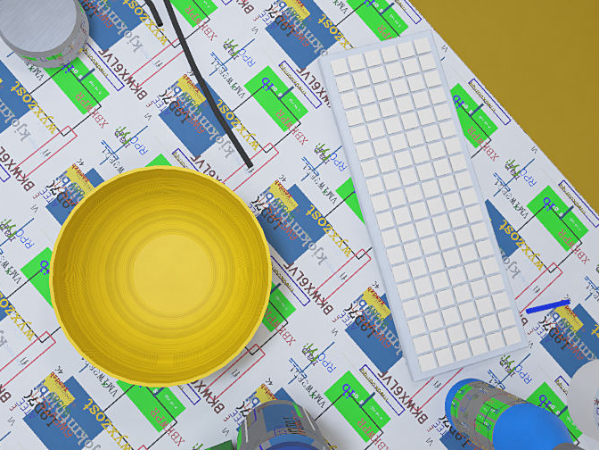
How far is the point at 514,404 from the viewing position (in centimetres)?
44.8

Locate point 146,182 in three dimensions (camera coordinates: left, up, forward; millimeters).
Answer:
(146, 40, 468)

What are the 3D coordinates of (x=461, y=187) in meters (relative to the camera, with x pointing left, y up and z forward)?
(-0.171, 0.040, 0.545)

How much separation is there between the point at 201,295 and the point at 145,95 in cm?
22.1

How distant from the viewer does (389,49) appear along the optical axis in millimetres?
547

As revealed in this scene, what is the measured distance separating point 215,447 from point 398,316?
0.753 ft

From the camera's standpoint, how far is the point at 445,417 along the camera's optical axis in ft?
1.77

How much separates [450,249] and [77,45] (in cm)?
44.3

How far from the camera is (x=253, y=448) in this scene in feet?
1.33

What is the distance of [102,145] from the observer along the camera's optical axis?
515 millimetres

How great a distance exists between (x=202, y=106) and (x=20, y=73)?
195 millimetres

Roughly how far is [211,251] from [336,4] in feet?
1.01

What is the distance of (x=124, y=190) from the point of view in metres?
0.47

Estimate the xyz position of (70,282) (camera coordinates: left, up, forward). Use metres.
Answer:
(0.213, -0.054, 0.452)

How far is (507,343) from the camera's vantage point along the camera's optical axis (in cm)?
53.7

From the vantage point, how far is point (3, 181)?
49.8 centimetres

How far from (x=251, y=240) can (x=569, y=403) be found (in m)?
0.38

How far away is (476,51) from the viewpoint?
1466 mm
